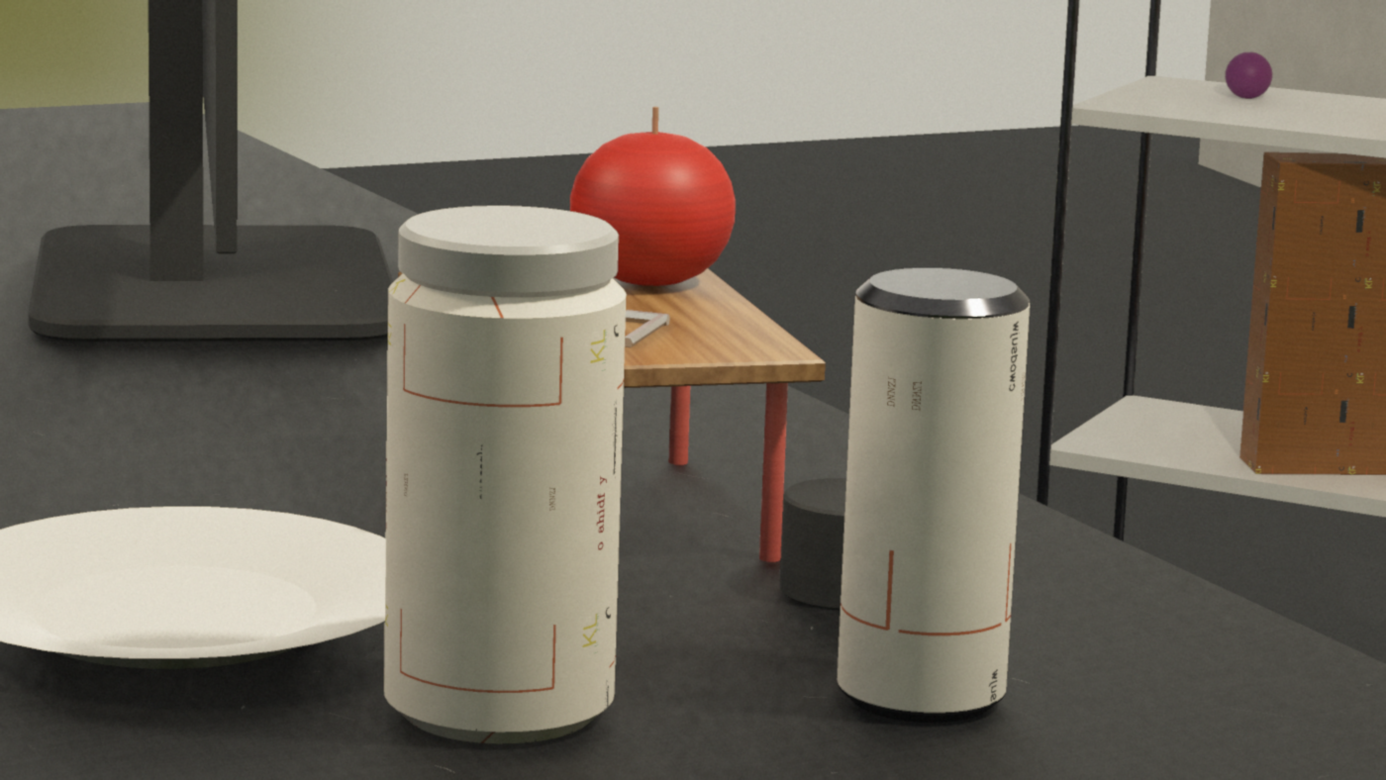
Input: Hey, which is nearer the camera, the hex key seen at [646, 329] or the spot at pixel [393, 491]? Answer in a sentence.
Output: Of the hex key seen at [646, 329] and the spot at pixel [393, 491], the shallower in depth is the spot at pixel [393, 491].
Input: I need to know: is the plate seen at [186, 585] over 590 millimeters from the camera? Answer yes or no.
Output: Yes
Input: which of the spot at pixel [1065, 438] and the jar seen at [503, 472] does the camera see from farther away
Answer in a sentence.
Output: Comparing how far the spot at pixel [1065, 438] and the jar seen at [503, 472] are from the camera, the farther is the spot at pixel [1065, 438].
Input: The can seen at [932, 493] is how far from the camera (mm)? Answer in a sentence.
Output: The can seen at [932, 493] is at a depth of 963 millimeters.
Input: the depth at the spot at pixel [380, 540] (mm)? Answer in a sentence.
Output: The spot at pixel [380, 540] lies at roughly 1101 millimeters from the camera.
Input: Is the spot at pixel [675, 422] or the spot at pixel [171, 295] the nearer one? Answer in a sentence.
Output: In the comparison between the spot at pixel [675, 422] and the spot at pixel [171, 295], the closer to the camera is the spot at pixel [675, 422].
